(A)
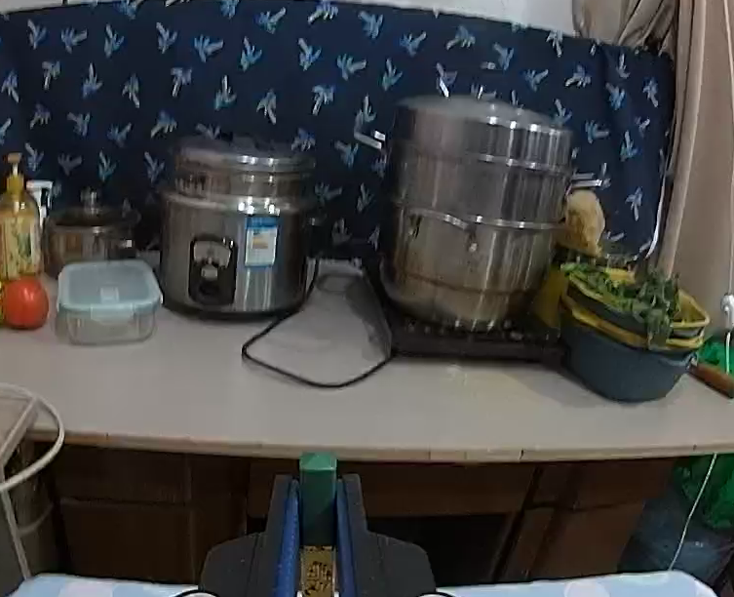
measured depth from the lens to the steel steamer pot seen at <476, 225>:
31.5 inches
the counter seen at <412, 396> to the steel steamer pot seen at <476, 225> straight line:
9.6 inches
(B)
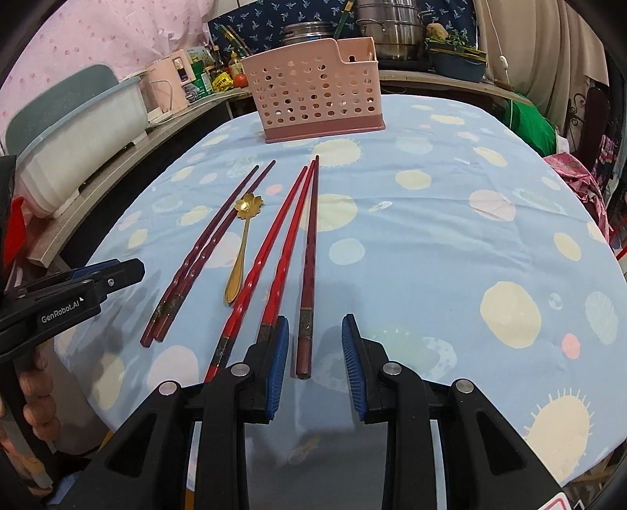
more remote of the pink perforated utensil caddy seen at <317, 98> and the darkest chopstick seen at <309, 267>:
the pink perforated utensil caddy
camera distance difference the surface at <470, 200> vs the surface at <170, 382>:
4.3 inches
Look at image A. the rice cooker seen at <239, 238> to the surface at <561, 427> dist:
20.2 inches
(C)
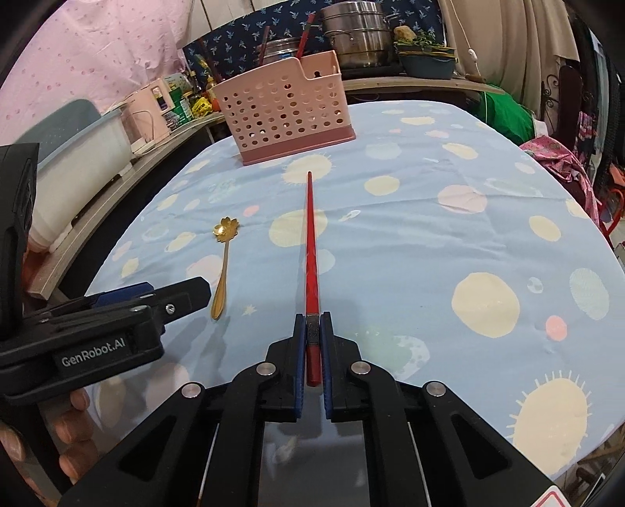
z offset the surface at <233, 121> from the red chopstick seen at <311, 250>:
5.3 inches
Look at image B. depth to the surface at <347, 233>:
7.0 inches
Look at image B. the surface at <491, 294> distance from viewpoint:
4.7 inches
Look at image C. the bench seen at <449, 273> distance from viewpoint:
5.5 inches
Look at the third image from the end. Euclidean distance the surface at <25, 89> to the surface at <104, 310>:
22.6 inches
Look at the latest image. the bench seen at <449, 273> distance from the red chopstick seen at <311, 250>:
3.8 inches
